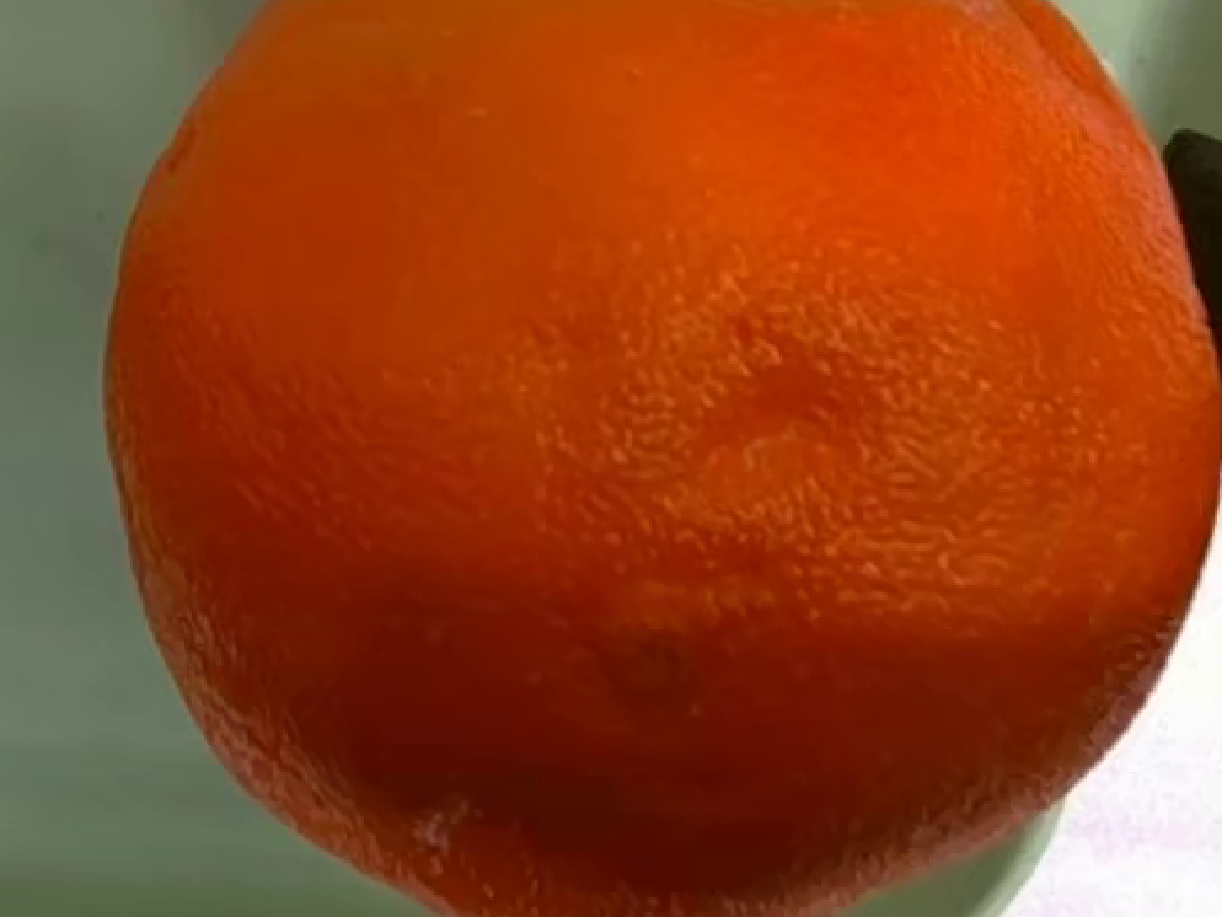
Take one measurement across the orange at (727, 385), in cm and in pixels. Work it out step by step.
Real size: about 6.3 cm
Opposite edges: (135, 566), (1182, 248)
Apparent size = sqrt((1182 - 135)^2 + (566 - 248)^2) = 1094 px
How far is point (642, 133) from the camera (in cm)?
8.2
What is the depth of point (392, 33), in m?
0.09
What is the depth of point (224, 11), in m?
0.14
